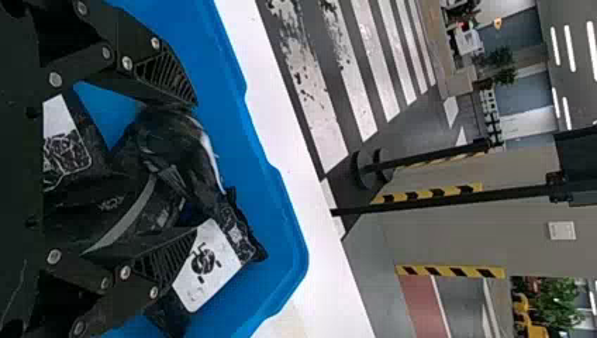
Input: How far apart, point to point, are the spot at 452,206 and the spot at 378,159? (in metres) Number only.
Output: 0.78
Input: How long would a straight line from the spot at 172,21 to the spot at 441,65 be? (in metres) Number only.
Output: 7.05
Input: What's the distance from my viewpoint to the spot at 251,258? (in metres) Number only.
Output: 0.32
Input: Which is further into the scene, the spot at 324,92 or the spot at 172,21?
Output: spot at 324,92
Input: Is the spot at 452,206 set back farther from the camera than the spot at 378,159?
Output: No
Input: Next, the distance between the spot at 428,33 and the spot at 251,258. (in metres) Number only.
Output: 6.88
